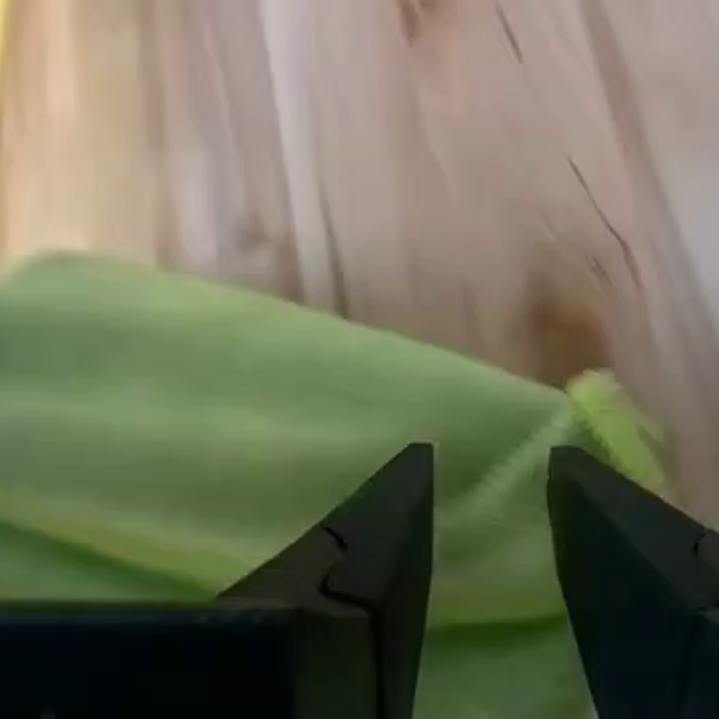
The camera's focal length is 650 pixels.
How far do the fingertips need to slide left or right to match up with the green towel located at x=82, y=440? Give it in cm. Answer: 8.6 centimetres left
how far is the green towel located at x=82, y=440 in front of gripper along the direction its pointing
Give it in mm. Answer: approx. 24 millimetres
